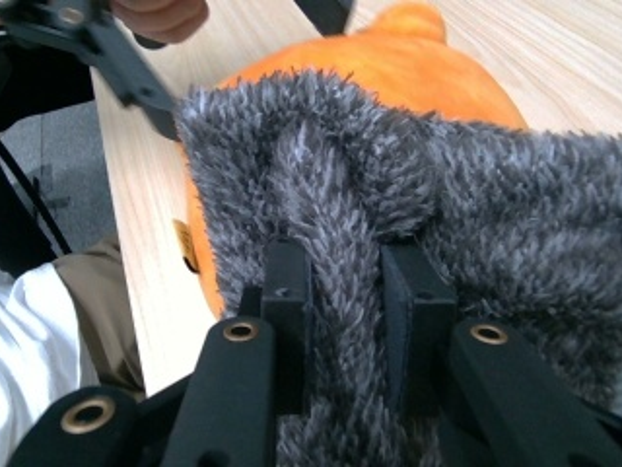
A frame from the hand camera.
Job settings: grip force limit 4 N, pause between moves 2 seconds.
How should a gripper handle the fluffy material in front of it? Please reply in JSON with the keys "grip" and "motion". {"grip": "pinch a fold gently but firmly enough that it doesn't slip", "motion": "lift slowly so it doesn't snag or drag other things along"}
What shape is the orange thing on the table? It looks rounded, with a small bump sticking out at the top.
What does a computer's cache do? It keeps frequently used data close at hand so it can be fetched faster.
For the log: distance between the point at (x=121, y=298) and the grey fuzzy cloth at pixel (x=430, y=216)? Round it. about 0.32 meters
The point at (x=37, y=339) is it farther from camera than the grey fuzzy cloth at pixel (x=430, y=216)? yes
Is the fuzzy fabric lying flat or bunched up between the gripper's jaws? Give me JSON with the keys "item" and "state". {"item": "fuzzy fabric", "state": "bunched up"}
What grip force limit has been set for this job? 4 N
